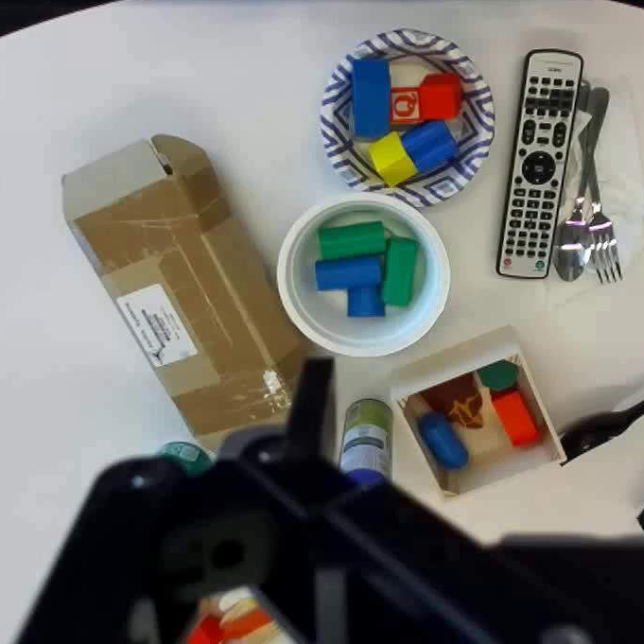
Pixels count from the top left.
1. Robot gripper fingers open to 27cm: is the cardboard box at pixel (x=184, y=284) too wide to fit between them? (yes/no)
no
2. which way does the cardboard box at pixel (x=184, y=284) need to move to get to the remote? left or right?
right
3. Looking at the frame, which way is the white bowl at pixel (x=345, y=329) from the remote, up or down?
down
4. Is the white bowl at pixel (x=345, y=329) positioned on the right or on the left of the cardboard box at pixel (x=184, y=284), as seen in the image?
right
